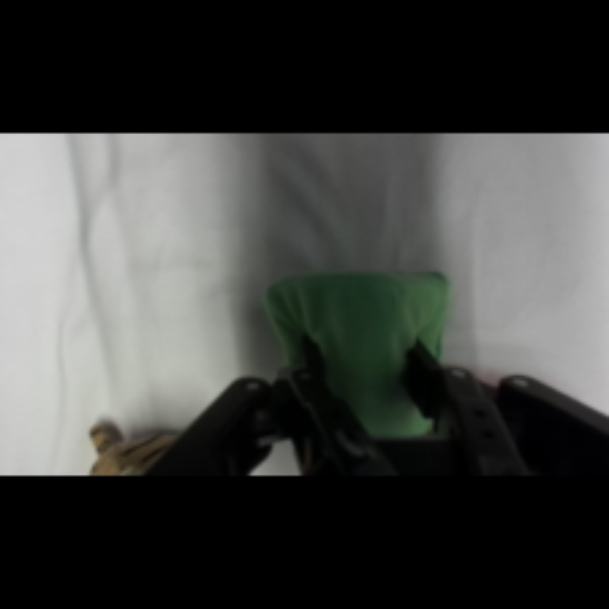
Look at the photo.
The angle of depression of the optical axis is 84°.
